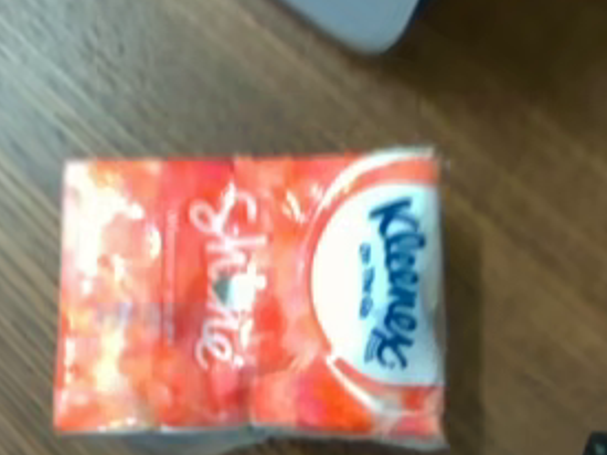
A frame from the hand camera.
Question: open gripper how much for the red packet, in centimetres?
Answer: It measures about 4.8 cm.

Question: How long is the red packet in reality, in centimetres?
Answer: About 6.9 cm, I think.

